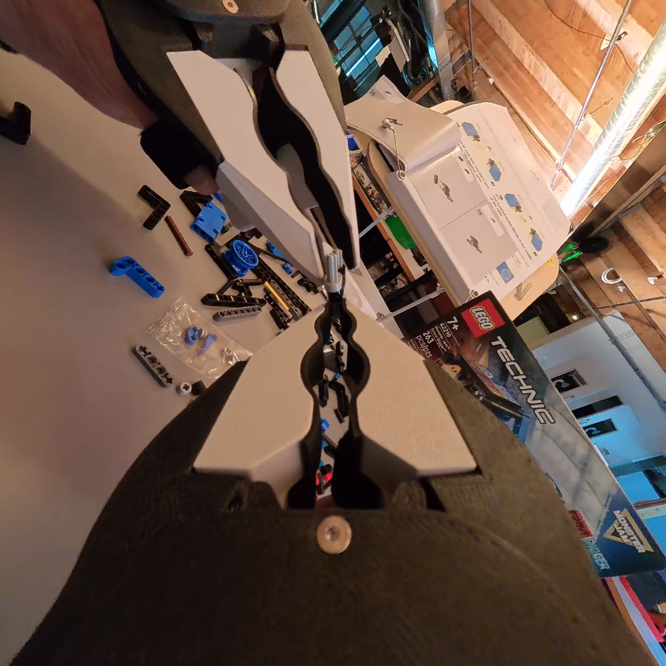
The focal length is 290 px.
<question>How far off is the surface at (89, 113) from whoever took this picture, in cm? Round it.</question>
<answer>25cm.</answer>
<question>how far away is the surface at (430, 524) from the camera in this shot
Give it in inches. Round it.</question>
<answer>2in.</answer>
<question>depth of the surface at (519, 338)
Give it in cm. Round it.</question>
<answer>27cm.</answer>
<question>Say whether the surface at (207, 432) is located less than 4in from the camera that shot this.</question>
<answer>Yes.</answer>
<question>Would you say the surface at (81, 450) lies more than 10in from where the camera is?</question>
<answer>No.</answer>
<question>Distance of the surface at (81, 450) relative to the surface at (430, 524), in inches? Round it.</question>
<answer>6in.</answer>
